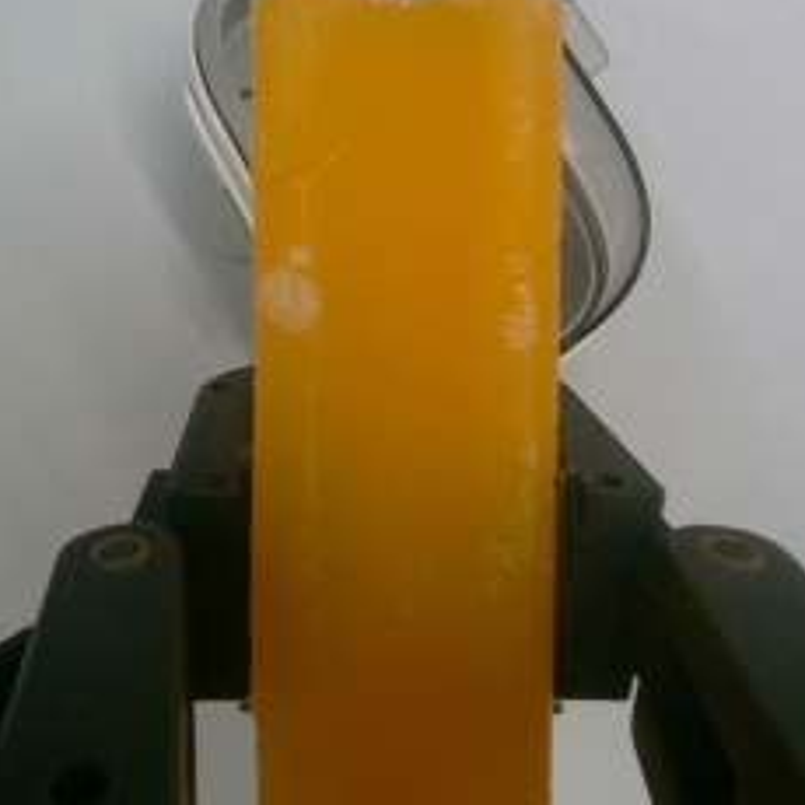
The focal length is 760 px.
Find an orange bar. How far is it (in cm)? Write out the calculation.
Position in the image: (404, 78)
Endpoints: (257, 386), (554, 386)
Span in pixels = 554 - 257 = 297 px
Actual span: about 3.0 cm
Depth = focal length * actual span / span in pixels = 760 * 3.0 / 297 = 7.7 cm
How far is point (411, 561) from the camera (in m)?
0.075
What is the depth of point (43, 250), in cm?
22.4
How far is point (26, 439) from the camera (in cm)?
21.4
